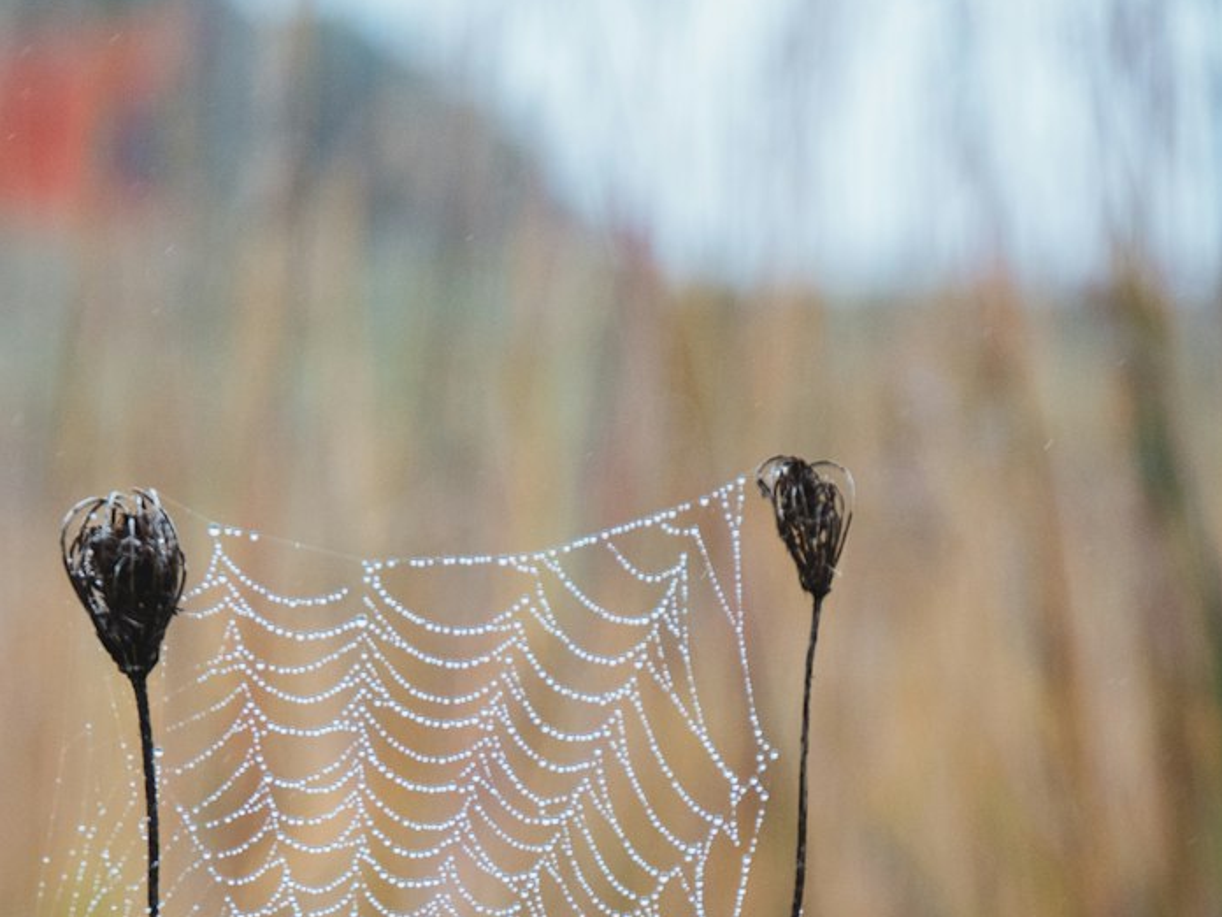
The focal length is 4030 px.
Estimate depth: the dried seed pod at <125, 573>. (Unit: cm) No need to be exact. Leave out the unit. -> 78
